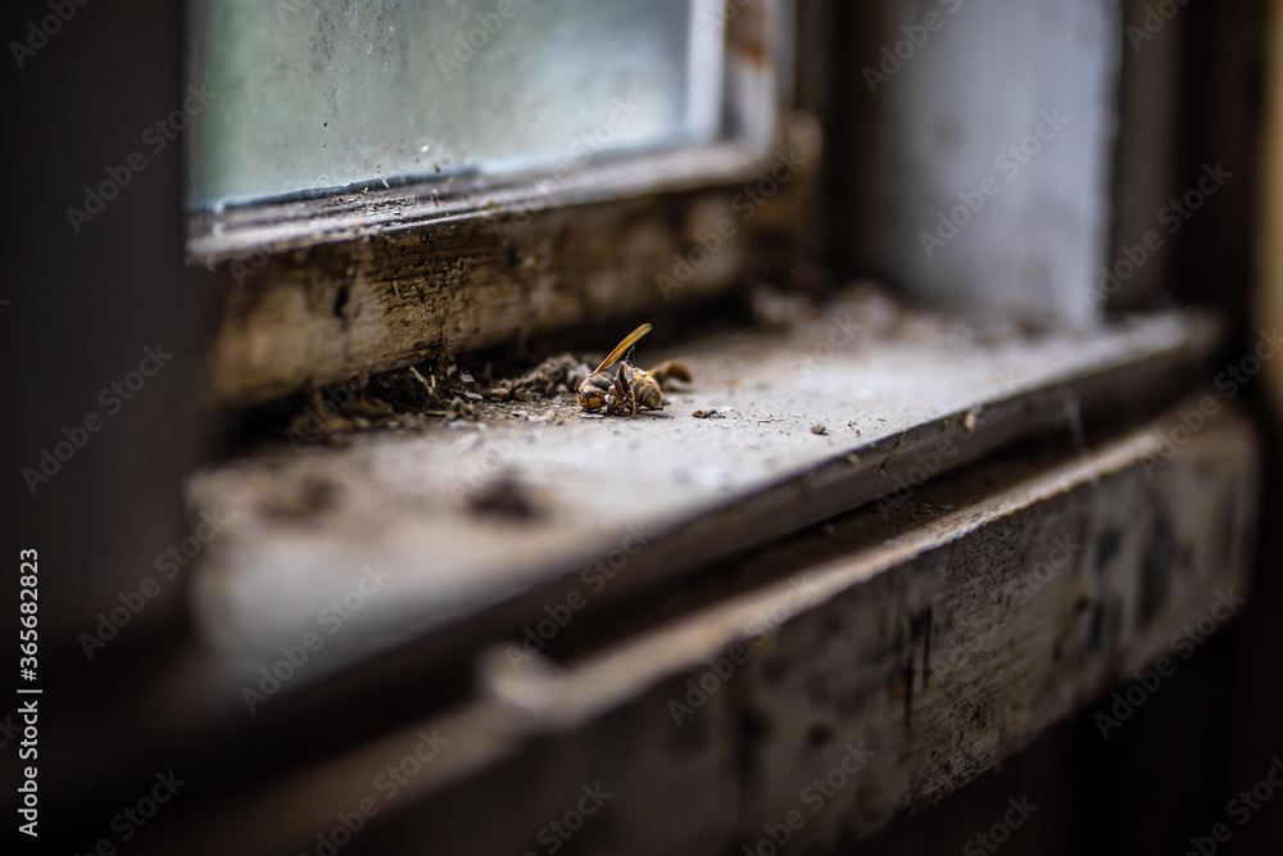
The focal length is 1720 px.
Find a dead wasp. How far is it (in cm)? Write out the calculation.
Position in the image: (628, 381)
Edge pixels: (579, 398), (684, 366)
Apparent span = √((684 - 579)² + (398 - 366)²) = 110 px
Real span ≈ 2.0 cm
Depth = focal length · real span / apparent span = 1720 · 2.0 / 110 = 31.3 cm
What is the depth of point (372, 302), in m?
0.293
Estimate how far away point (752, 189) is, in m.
0.384
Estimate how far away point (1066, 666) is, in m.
0.335
